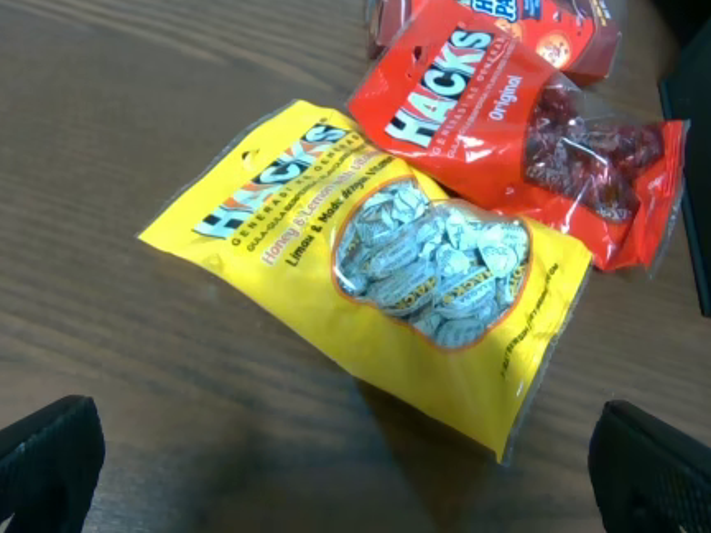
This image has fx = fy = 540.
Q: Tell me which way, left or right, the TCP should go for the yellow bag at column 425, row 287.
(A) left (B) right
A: B
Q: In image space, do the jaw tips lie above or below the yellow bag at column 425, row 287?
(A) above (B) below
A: B
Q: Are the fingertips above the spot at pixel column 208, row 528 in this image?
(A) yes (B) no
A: A
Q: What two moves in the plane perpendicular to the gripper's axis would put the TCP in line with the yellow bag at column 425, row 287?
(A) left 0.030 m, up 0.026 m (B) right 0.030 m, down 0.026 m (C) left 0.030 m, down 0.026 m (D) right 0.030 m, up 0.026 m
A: B
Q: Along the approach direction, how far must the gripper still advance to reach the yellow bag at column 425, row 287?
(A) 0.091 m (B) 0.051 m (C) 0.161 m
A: A
